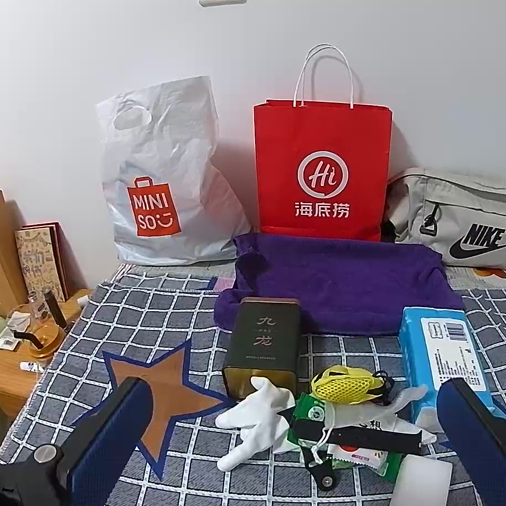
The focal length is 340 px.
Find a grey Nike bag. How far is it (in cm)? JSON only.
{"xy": [481, 222], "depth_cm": 57.2}
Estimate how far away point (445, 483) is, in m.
0.260
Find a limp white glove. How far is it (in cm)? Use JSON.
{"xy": [259, 422], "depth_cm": 30.8}
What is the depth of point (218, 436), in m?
0.337
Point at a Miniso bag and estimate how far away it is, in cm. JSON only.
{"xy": [173, 209], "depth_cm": 50.5}
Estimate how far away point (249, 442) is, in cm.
30.1
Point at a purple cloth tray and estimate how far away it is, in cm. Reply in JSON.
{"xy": [351, 287], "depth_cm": 55.6}
